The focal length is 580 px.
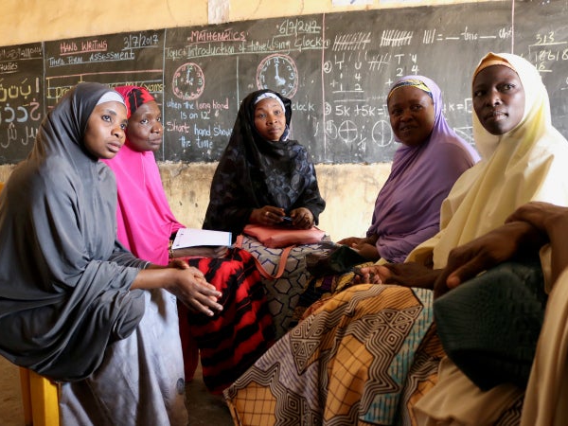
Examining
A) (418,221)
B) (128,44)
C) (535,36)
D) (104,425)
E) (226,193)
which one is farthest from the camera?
(128,44)

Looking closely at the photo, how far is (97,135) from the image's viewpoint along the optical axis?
2.08 meters

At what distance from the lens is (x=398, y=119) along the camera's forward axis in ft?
8.48

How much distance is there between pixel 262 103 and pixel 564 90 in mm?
2555

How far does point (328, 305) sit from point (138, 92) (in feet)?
5.76

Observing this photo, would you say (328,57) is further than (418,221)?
Yes

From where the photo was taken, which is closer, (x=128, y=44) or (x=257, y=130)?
(x=257, y=130)

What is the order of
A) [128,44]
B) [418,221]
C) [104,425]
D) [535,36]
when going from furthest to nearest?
[128,44], [535,36], [418,221], [104,425]

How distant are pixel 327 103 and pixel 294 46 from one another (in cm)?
58

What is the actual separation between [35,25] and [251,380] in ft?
18.1

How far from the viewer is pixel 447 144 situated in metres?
2.45

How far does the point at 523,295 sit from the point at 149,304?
1300 millimetres

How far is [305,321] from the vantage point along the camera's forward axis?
178 cm

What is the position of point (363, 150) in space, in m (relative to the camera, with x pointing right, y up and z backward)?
(0.68, 0.53, -4.97)

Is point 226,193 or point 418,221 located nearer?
point 418,221

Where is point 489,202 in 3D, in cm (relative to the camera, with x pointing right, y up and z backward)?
(68, 4, -190)

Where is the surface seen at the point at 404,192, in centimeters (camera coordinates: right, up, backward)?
(53, 9, -252)

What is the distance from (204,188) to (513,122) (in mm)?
3898

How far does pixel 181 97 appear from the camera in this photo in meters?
5.51

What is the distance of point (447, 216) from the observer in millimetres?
2208

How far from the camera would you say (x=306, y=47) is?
5063 mm

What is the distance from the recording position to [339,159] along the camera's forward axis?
5051 mm

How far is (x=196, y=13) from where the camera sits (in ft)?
17.7
